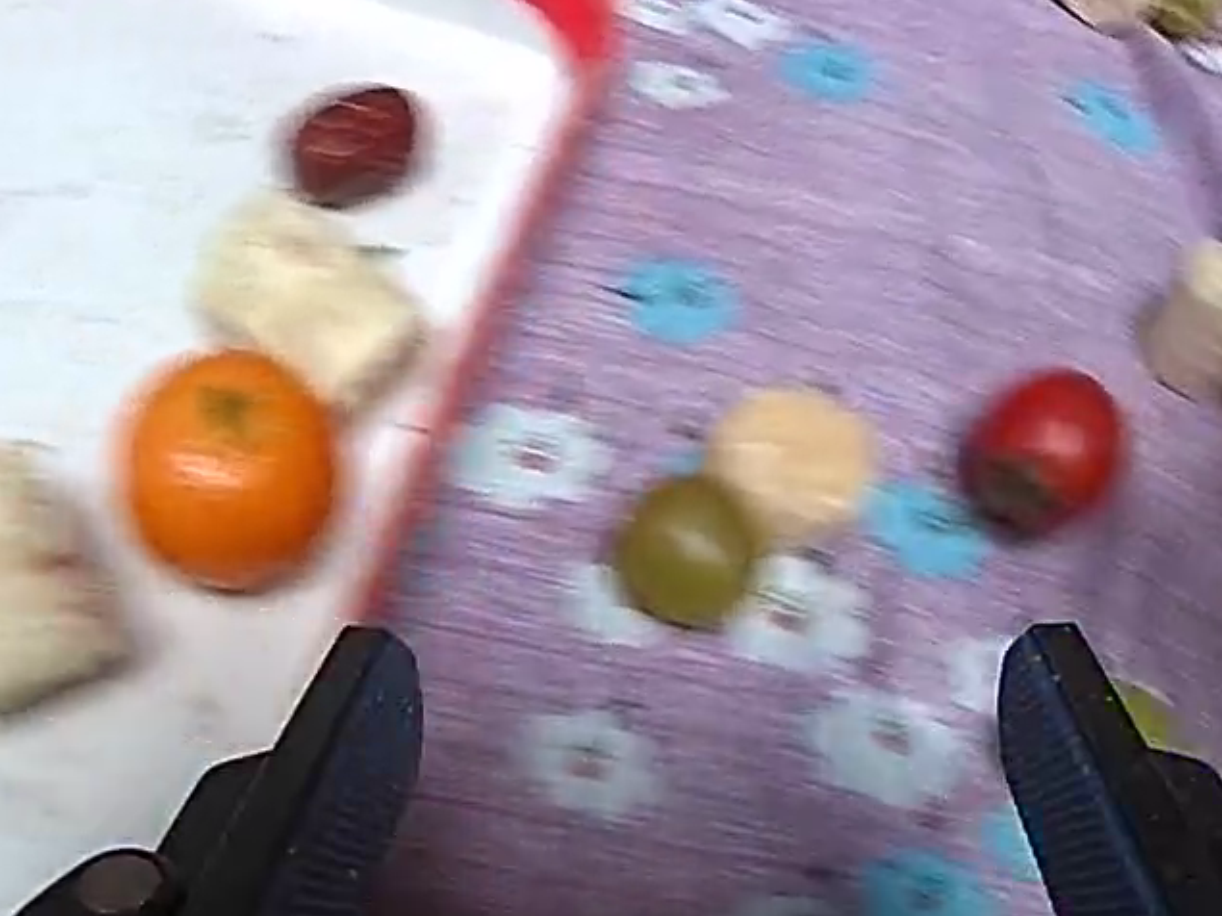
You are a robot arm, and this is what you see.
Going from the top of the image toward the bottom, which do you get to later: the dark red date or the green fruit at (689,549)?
The green fruit
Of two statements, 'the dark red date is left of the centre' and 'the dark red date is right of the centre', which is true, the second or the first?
The first
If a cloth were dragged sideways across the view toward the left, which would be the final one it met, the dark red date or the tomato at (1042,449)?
The dark red date
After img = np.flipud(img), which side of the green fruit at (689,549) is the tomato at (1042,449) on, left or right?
Right
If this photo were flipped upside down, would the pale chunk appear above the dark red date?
Yes
